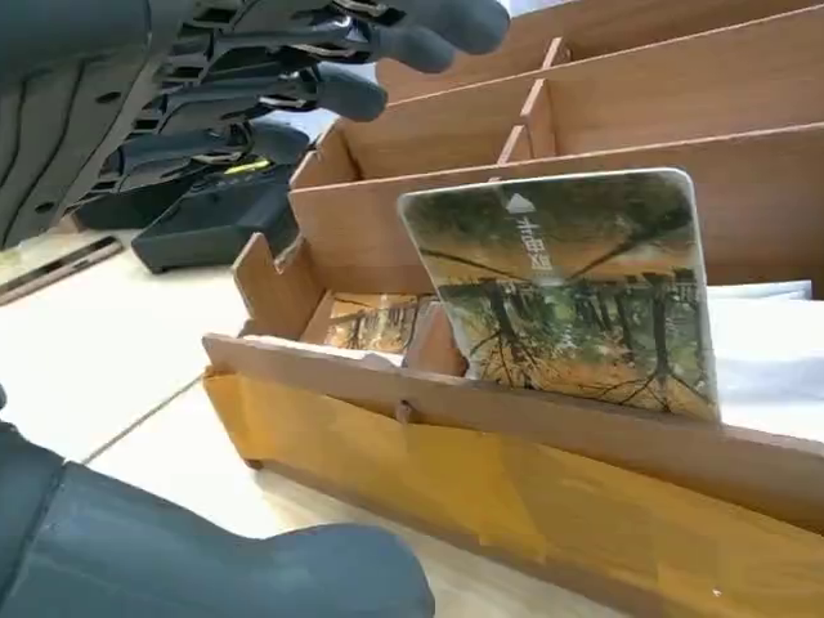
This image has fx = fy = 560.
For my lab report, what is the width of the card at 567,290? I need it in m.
0.053
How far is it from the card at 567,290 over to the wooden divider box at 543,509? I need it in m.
0.070
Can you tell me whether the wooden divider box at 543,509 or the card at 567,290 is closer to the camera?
card
